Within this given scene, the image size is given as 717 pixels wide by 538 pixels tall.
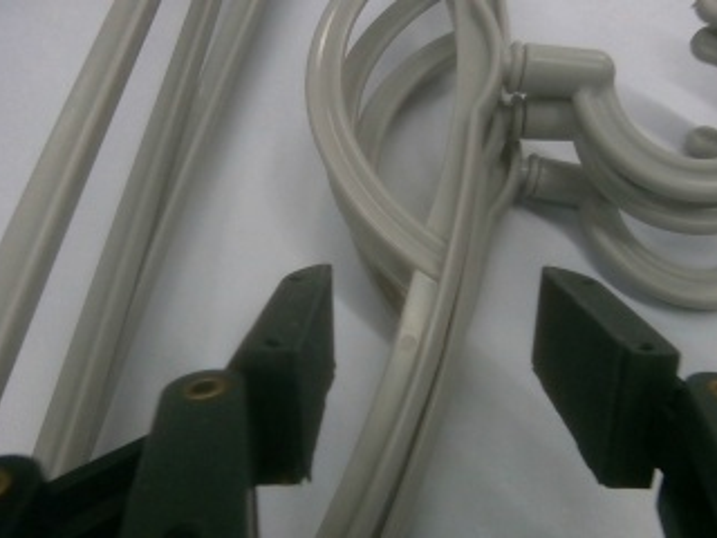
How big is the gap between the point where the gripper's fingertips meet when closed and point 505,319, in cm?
3.8

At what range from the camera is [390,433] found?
0.382ft

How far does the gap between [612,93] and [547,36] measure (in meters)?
0.068

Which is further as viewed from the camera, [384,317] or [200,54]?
[200,54]

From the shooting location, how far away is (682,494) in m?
0.059

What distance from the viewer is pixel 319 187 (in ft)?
0.530

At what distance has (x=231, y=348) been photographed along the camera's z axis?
14.4cm

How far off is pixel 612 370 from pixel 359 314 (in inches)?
3.29

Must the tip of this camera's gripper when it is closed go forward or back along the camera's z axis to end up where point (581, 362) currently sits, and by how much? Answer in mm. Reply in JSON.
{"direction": "back", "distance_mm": 34}

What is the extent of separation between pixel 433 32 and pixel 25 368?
0.177 meters

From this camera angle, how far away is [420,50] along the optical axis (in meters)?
0.166

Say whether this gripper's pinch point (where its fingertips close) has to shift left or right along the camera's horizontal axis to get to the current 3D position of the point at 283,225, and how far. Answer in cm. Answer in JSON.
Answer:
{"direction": "left", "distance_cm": 4.0}

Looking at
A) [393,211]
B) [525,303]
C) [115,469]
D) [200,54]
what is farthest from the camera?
[200,54]

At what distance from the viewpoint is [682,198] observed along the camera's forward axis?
4.65 inches

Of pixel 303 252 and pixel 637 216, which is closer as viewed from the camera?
pixel 637 216

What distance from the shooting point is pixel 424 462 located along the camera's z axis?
4.87 inches

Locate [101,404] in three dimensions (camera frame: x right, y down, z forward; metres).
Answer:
(-0.071, 0.038, 0.140)

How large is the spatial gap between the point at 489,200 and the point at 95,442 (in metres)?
0.127

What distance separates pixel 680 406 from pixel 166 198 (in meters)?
0.155

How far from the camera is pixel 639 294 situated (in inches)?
5.35

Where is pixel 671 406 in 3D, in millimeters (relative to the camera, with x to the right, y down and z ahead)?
(44, 19, 65)

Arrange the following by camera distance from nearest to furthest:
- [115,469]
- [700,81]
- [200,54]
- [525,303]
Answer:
[115,469] < [525,303] < [700,81] < [200,54]

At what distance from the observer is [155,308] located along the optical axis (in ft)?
0.496

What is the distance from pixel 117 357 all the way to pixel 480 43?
0.134 metres

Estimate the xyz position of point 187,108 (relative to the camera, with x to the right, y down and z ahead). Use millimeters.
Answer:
(-62, -58, 181)

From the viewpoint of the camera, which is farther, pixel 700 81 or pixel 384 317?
pixel 700 81

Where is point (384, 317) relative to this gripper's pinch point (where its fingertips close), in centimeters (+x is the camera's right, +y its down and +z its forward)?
(-0.9, 0.8, 3.1)
